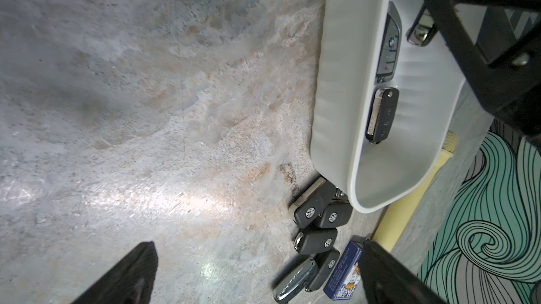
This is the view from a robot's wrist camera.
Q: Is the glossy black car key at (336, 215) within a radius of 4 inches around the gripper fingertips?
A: no
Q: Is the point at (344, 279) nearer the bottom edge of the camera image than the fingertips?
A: yes
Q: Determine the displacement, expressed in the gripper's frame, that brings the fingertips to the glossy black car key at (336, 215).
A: right 3.9 inches / down 4.7 inches / forward 5.1 inches
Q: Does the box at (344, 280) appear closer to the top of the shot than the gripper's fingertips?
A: no
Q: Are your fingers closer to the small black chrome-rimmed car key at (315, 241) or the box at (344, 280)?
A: the small black chrome-rimmed car key
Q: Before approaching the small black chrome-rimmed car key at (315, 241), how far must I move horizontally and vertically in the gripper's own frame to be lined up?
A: right 2.9 inches / down 5.7 inches
